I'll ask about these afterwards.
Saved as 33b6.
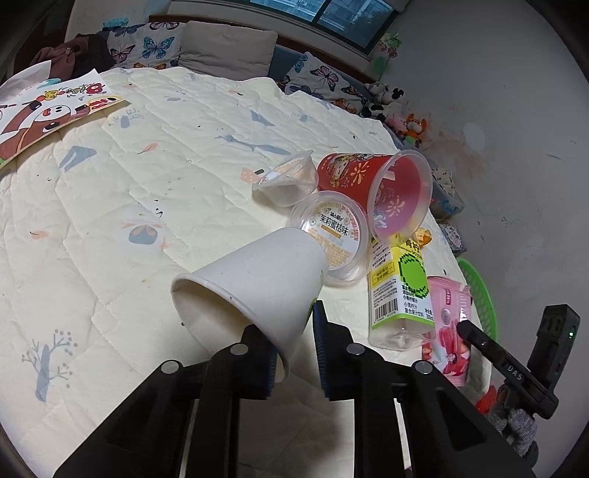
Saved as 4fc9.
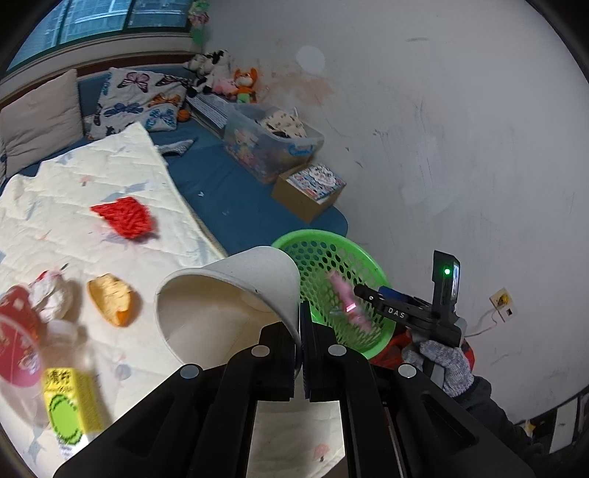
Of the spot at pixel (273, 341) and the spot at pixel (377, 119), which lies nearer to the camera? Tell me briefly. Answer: The spot at pixel (273, 341), I think.
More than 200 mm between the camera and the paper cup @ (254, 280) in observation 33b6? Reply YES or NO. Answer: NO.
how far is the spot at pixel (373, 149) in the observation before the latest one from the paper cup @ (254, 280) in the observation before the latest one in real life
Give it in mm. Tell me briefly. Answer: ~496 mm
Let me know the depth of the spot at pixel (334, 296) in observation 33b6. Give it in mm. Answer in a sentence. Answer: It's roughly 197 mm from the lens.
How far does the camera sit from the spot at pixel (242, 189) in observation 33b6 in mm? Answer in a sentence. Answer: I'd estimate 219 mm.
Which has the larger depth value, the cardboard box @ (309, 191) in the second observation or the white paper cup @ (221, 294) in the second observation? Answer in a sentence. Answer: That would be the cardboard box.
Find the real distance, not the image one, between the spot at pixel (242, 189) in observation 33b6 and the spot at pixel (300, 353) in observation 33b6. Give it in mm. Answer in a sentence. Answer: That's roughly 161 mm.
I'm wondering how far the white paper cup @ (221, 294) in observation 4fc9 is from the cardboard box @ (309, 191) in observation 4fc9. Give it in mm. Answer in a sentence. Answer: My estimate is 838 mm.
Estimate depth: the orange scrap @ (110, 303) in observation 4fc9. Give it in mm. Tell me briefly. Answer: Roughly 181 mm from the viewpoint.
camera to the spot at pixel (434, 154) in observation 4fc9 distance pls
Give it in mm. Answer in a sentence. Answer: Its depth is about 690 mm.
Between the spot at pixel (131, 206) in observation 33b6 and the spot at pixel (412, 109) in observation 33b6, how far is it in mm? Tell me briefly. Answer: Approximately 1829 mm.
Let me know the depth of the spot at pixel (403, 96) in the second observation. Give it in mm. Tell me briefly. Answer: Somewhere near 662 mm.
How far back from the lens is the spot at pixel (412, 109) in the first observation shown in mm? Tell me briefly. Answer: Estimated at 1283 mm.
